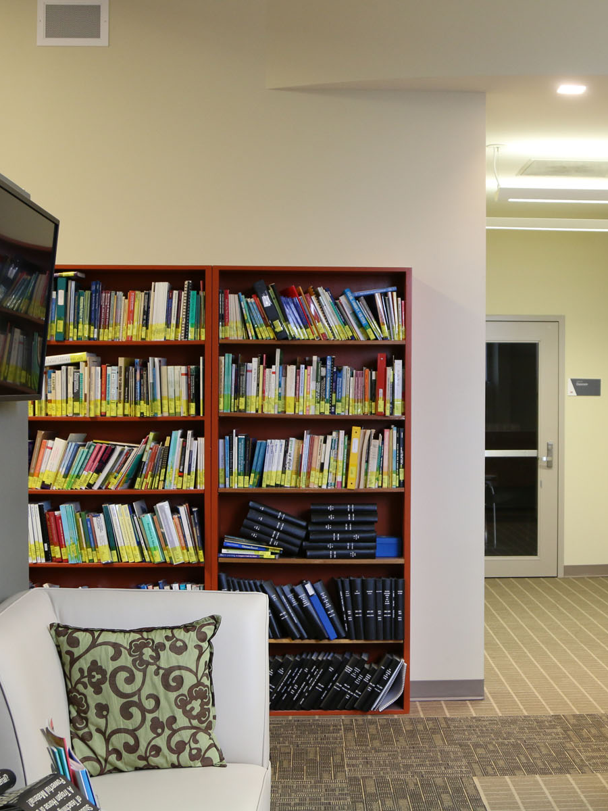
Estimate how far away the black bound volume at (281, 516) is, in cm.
460.9
